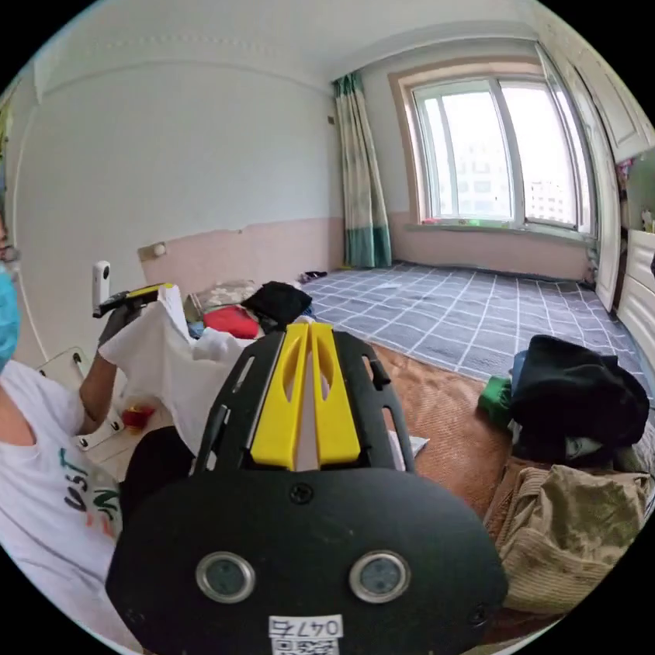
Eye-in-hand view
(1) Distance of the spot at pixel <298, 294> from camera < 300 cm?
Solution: Yes
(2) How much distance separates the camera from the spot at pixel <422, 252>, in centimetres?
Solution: I'd say 245.2 cm.
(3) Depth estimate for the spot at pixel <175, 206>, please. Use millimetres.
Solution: 1430 mm, roughly.
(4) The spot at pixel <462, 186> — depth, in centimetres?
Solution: I'd say 210.3 cm.
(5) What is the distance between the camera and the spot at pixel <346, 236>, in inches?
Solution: Somewhere near 109.6 in.
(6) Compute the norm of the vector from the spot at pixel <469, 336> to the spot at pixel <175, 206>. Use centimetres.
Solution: I'd say 235.3 cm.
